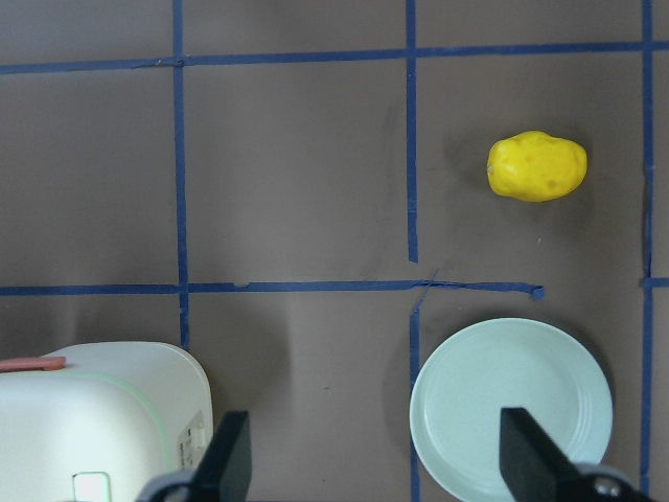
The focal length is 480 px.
Looking through the camera, pixel (628, 381) is about 19.5 inches away.
From where the picture was taken, pixel (626, 261) is about 19.3 inches away.
The vector from pixel (155, 335) to pixel (240, 431) has a length of 16.6 inches.
In camera coordinates, pixel (240, 431) has a depth of 5.3 inches.
The distance separating pixel (37, 25) and pixel (628, 381) is roughly 28.5 inches.
Along the camera's viewing axis, pixel (322, 74) is 19.6 inches out.
